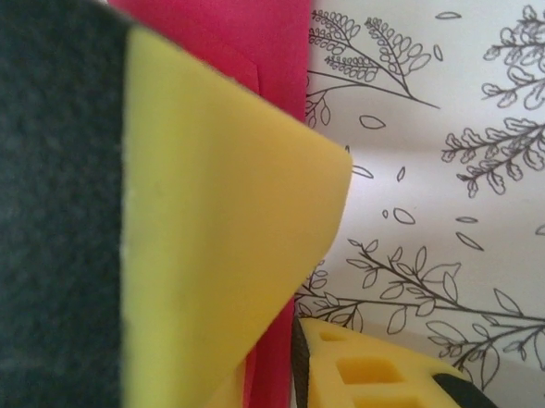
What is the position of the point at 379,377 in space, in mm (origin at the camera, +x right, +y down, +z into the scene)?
(21, 34, 71)

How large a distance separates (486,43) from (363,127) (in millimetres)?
30

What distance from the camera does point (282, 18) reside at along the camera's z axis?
0.098m

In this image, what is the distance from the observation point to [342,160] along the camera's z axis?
48mm

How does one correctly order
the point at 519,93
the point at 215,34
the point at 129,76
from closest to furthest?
the point at 129,76
the point at 519,93
the point at 215,34

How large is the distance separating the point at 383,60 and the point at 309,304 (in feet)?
0.209

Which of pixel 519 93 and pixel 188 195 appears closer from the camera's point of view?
pixel 188 195

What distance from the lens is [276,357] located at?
9.6cm

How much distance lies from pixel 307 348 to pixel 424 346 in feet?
0.089

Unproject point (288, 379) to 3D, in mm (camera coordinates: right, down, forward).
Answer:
(4, 46, 95)

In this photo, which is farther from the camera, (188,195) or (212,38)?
(212,38)

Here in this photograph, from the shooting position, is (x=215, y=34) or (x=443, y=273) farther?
(x=215, y=34)

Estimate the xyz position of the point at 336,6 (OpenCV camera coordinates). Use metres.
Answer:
(0.017, -0.051, 0.092)

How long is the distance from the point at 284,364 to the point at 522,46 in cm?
9.0

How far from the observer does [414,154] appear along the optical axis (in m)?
0.082

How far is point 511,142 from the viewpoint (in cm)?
7.2

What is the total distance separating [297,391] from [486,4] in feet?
0.311

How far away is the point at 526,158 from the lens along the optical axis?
7.0cm

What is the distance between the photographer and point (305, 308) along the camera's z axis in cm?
9.6

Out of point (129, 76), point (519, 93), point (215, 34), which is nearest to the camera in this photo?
point (129, 76)

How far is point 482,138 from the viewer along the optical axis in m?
0.074

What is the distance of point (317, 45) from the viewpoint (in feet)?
0.313
